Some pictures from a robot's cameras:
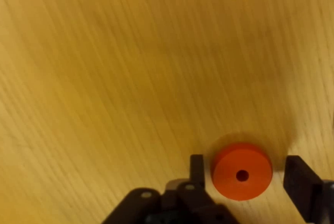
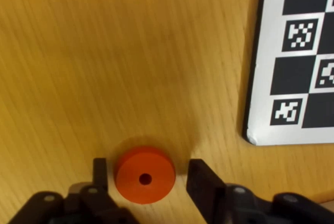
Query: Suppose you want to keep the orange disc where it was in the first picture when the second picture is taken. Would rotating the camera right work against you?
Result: yes
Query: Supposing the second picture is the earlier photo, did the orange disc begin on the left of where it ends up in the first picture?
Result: yes
